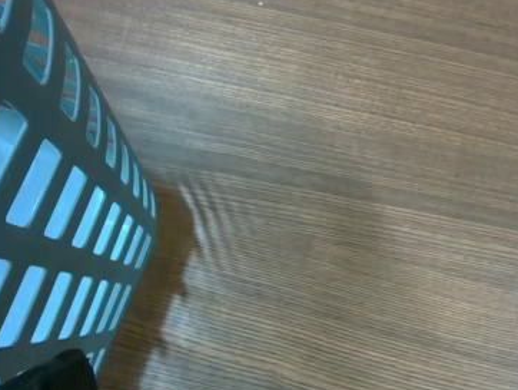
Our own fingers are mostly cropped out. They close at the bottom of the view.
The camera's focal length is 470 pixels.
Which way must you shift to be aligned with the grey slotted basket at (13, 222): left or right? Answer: left
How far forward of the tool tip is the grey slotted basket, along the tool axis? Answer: 0.05 m
